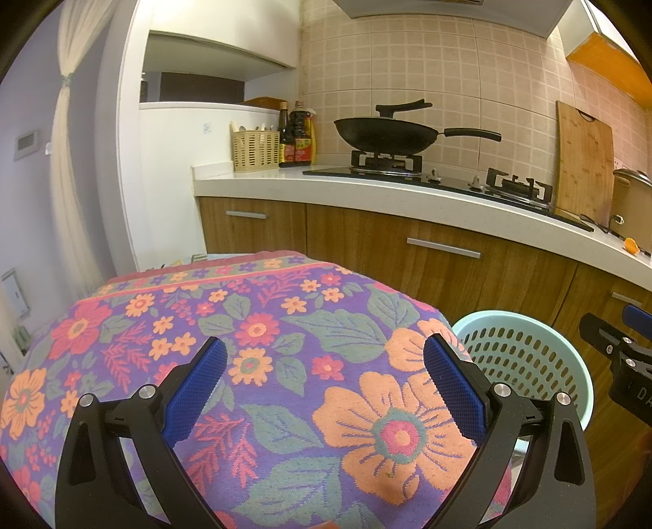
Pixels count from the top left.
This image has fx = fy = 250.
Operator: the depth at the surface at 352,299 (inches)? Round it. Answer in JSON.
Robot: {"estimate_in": 12}
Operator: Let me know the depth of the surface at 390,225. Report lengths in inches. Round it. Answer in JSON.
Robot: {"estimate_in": 18}
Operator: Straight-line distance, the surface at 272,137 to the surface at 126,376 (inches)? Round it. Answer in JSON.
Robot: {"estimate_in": 33}
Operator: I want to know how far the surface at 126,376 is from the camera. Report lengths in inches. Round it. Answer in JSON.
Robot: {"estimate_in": 7}
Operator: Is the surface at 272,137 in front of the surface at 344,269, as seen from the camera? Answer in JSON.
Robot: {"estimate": false}
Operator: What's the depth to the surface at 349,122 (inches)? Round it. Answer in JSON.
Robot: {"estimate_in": 23}
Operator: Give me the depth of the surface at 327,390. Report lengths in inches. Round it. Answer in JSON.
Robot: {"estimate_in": 7}
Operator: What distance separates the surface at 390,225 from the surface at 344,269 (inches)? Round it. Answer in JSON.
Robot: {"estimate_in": 7}
